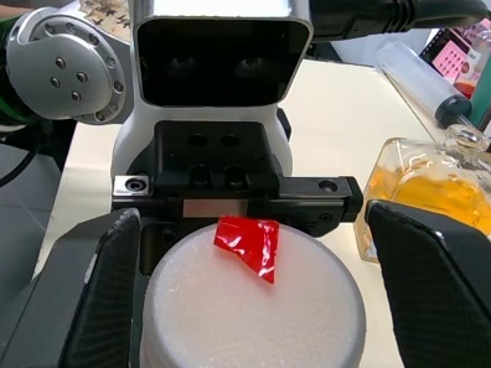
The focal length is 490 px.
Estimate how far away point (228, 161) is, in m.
0.14
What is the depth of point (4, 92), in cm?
26.4
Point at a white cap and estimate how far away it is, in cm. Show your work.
Pixel: (251, 361)
Edge pixels: (142, 346), (361, 350)
Size in the image = sqrt((361 - 142)^2 + (350 - 346)^2) = 219 px
Actual size ≈ 3.6 cm
Distance from the camera = focal length * actual size / size in the image = 490 * 3.6 / 219 = 8.1 cm
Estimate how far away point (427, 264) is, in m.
0.08
